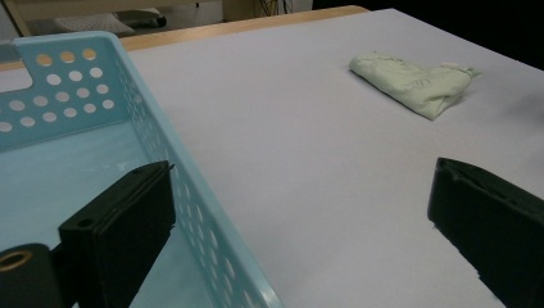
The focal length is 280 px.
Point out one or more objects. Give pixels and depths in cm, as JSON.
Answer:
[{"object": "perforated wall", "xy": [194, 212], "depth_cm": 13.9}]

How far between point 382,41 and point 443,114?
20.7 centimetres

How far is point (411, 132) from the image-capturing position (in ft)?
0.998

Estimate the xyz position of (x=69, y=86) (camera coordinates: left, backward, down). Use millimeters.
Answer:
(167, -228, -56)

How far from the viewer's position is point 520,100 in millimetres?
378

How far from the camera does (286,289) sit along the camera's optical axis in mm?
176

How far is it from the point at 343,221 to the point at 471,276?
0.308ft

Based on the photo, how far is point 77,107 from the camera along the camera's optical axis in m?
0.240

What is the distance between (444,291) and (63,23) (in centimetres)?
198.8

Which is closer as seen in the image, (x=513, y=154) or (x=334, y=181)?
(x=334, y=181)

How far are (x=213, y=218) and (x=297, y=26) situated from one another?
1.520 feet

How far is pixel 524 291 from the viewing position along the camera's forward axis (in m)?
0.062

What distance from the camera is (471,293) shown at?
0.185 meters

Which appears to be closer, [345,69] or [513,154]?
[513,154]

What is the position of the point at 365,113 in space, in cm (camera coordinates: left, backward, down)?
(-10.7, -32.1, -4.7)

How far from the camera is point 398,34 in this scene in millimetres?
516

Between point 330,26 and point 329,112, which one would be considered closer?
point 329,112

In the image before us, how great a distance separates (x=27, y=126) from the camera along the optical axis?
22.8 centimetres
